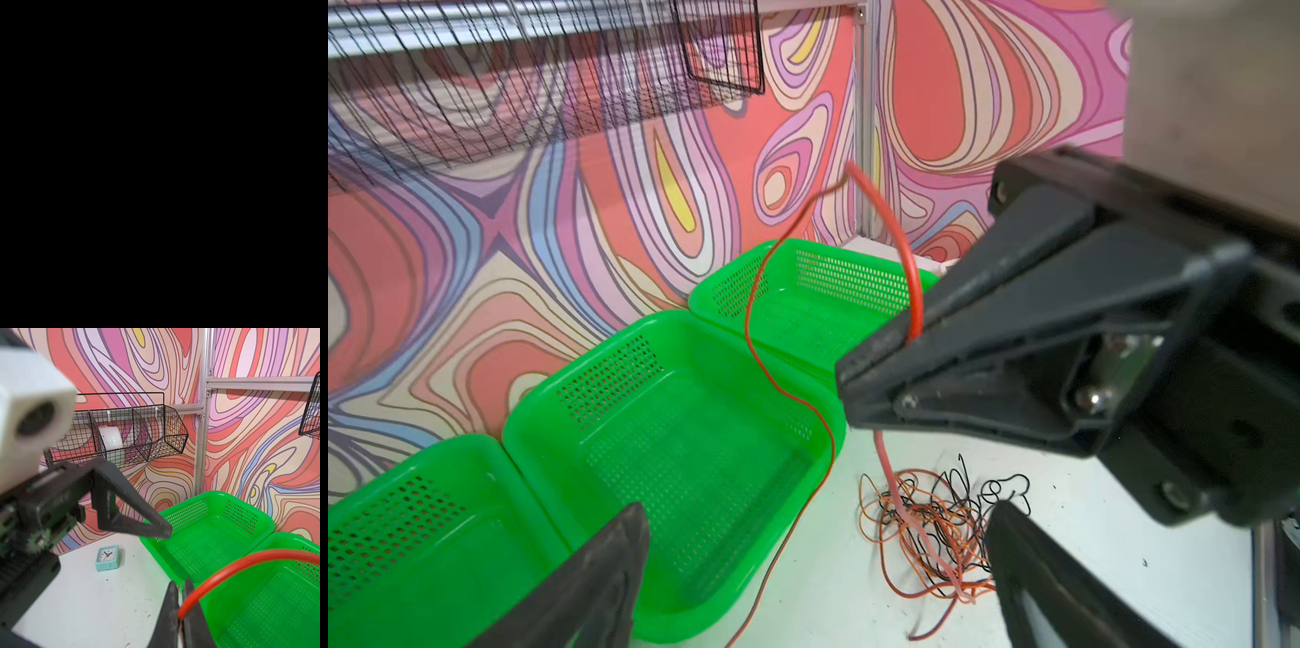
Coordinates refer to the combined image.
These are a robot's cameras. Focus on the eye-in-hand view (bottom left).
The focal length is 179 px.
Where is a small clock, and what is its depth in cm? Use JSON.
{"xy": [108, 557], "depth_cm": 52.0}
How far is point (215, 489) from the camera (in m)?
0.802
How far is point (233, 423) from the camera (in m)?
0.646
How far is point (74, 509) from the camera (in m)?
0.167
